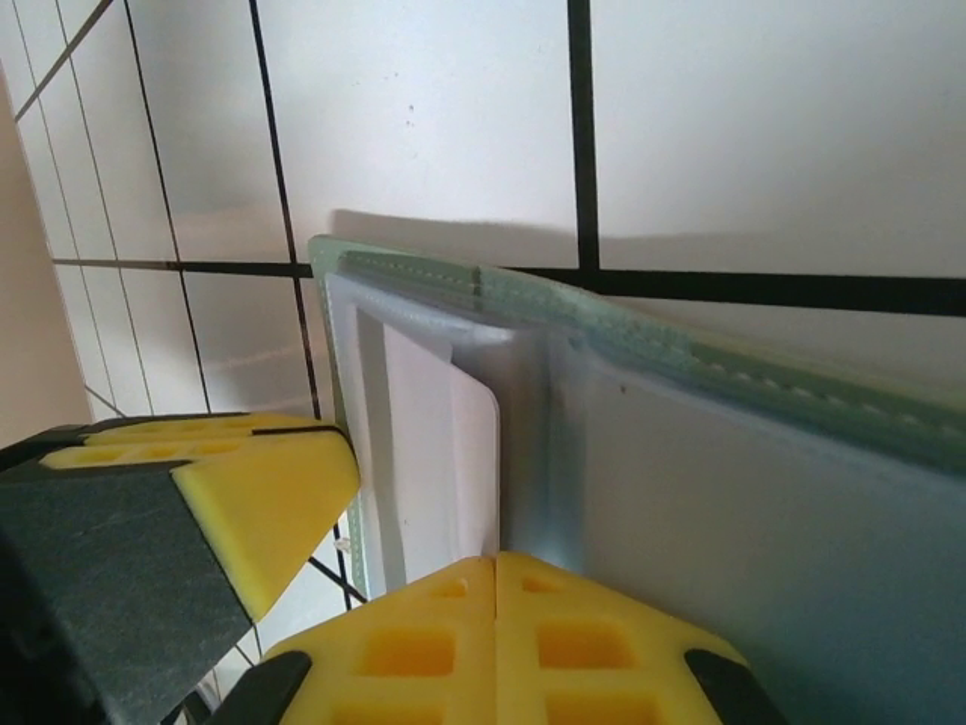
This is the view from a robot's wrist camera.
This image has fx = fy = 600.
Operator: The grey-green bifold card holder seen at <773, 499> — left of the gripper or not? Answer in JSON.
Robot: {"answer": false}
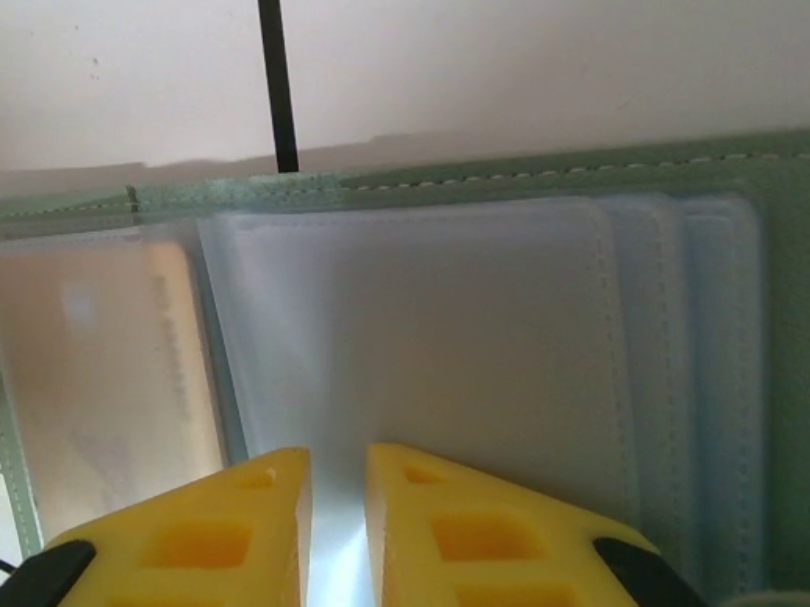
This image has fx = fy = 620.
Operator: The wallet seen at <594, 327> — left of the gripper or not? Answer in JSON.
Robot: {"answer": false}
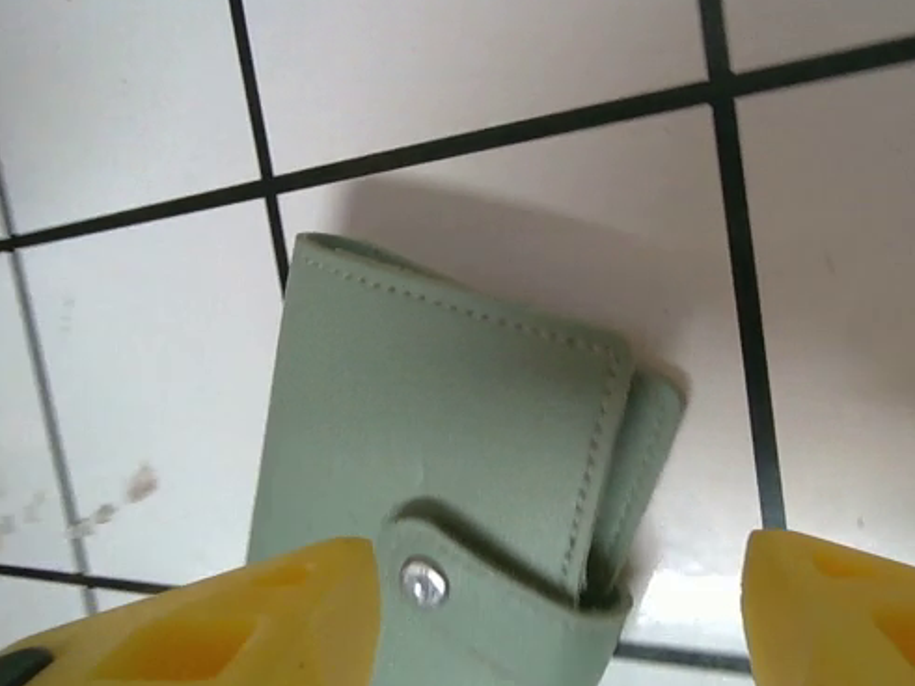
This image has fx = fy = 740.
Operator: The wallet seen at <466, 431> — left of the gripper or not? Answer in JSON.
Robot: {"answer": true}
